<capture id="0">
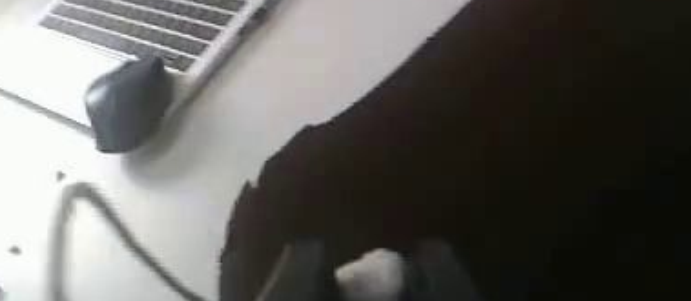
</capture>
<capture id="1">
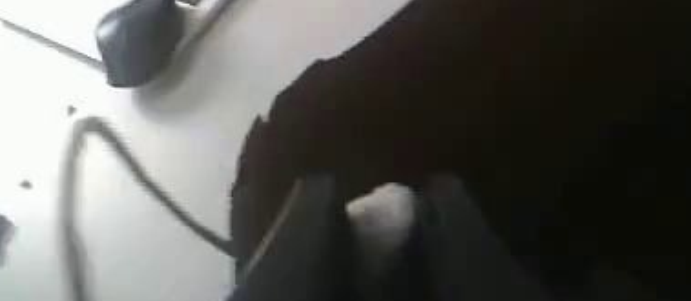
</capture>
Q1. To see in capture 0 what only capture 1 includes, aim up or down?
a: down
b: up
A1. a

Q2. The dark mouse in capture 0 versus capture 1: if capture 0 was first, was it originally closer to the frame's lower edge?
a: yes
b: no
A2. a

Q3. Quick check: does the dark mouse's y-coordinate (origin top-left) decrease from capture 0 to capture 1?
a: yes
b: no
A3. a

